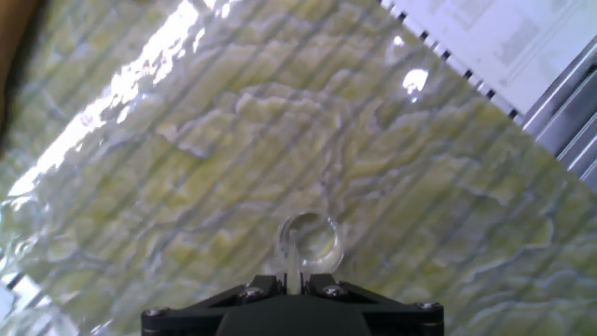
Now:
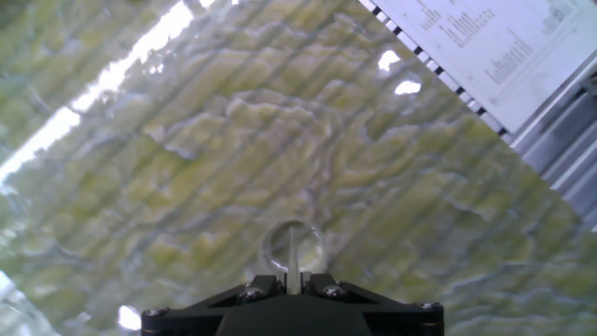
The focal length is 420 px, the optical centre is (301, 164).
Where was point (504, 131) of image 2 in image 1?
[515, 112]
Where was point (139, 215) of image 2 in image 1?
[156, 214]
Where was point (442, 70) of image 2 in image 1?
[449, 54]
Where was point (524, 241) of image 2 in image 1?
[543, 223]
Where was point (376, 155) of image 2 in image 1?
[387, 144]
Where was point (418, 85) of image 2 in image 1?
[426, 71]
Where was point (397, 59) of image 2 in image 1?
[403, 45]
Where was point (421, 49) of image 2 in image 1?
[427, 34]
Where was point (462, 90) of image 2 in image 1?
[470, 73]
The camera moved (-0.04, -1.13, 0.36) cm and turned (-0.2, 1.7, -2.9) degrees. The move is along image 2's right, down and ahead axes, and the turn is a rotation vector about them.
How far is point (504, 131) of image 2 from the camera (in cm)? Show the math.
In image 1: (515, 112)
Lens distortion: small
Without the rotation = (515, 112) rotated by (0.2, -1.7, 2.9) degrees = (502, 122)
Shift in y = 122 - 131 = -9 px, too small to triangulate
Estimated depth ≈ 57.1 cm
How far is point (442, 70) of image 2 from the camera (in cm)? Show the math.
In image 1: (449, 54)
Lens distortion: small
Without the rotation = (449, 54) rotated by (0.2, -1.7, 2.9) degrees = (441, 61)
Shift in y = 61 - 70 = -9 px, too small to triangulate
Estimated depth ≈ 57.5 cm
